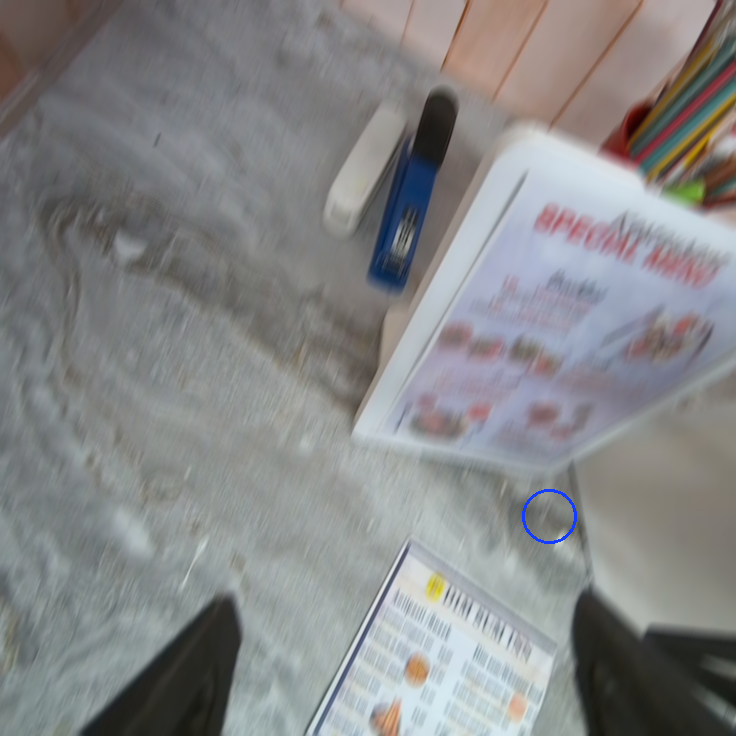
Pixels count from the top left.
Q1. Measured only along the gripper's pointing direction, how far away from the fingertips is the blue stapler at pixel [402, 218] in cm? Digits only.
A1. 26.8

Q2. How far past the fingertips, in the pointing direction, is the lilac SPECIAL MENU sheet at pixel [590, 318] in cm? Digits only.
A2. 11.8

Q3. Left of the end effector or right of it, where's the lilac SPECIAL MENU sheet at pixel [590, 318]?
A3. right

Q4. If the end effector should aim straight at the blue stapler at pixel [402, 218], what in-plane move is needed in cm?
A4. left: 0.2, up: 4.7

